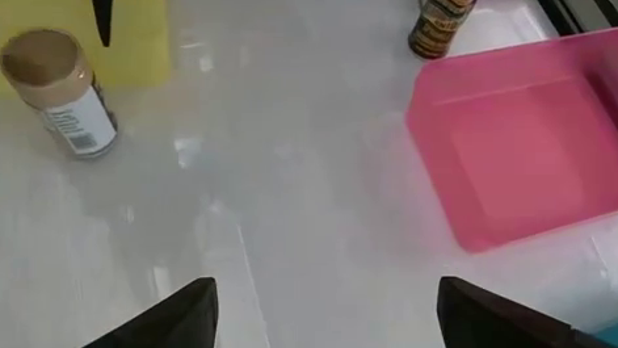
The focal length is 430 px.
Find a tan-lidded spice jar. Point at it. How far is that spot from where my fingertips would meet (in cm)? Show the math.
Where the fingertips would meet: pixel (332, 295), depth ~ 10.9 cm
Tan-lidded spice jar: pixel (45, 67), depth ~ 31.3 cm
Forward = object depth - fingertip depth = 31.3 - 10.9 = 20.4 cm
Right of the fingertips ~ -19.2 cm
Down from the fingertips ~ -13.3 cm
Total distance = sqrt(forward**2 + right**2 + down**2) = sqrt(20.4**2 + (-19.2)**2 + (-13.3)**2) = 31.0 cm
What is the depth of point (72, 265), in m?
0.373
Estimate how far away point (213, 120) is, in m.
0.438
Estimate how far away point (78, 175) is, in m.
0.404
